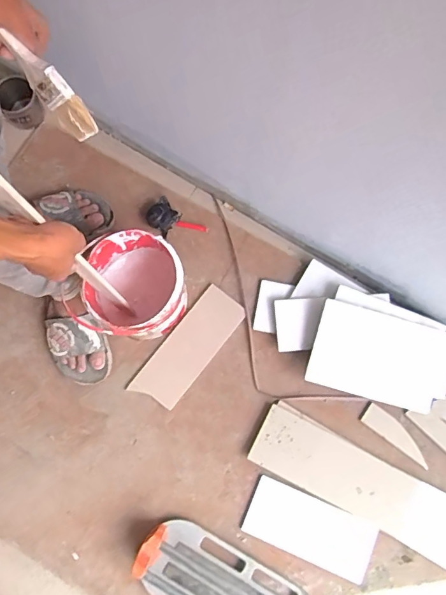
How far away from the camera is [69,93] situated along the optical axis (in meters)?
0.552

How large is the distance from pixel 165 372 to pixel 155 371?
0.023 meters

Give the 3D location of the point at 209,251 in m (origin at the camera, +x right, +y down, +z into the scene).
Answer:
(-0.029, -0.103, 1.028)

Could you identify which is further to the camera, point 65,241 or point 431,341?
point 431,341

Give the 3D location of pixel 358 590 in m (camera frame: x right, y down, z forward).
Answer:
(0.258, 0.559, 0.867)

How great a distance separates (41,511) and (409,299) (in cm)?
85.6

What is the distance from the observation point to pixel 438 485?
891mm

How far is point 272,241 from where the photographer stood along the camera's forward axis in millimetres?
1039

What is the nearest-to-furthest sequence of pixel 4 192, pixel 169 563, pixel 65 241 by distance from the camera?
pixel 4 192 < pixel 65 241 < pixel 169 563

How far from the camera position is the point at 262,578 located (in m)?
0.870

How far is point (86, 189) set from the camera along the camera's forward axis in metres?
1.035

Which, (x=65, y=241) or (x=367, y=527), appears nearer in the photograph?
(x=65, y=241)

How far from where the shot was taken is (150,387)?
3.071 ft

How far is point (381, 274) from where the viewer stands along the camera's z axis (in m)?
0.935

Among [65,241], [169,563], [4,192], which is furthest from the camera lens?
[169,563]

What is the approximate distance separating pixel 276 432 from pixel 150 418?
0.261m

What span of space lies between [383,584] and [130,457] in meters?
0.547

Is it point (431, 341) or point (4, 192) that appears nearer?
point (4, 192)

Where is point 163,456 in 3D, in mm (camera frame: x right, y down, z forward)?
(-121, 324, 928)

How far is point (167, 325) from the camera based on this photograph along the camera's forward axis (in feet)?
3.062

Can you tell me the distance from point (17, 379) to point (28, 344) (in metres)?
0.078

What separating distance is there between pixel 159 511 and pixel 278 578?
260mm

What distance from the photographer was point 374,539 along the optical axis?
881 millimetres
